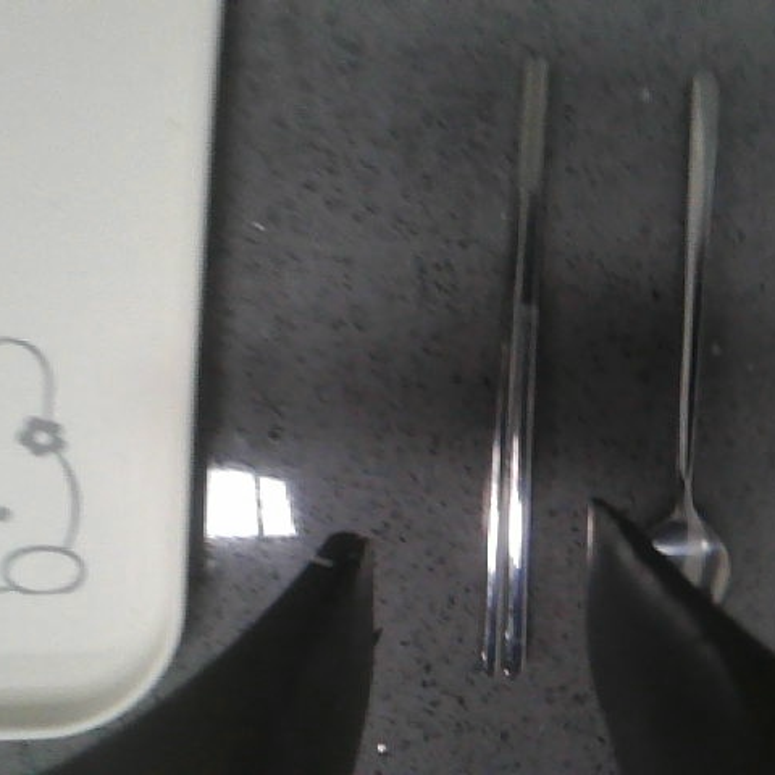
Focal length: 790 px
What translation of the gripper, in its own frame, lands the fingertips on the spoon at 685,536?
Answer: Right 64 mm, then down 68 mm, then forward 121 mm.
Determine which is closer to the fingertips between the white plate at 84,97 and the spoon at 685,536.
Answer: The spoon.
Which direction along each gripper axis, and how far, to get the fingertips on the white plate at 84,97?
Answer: Left 109 mm, then up 63 mm, then forward 131 mm.
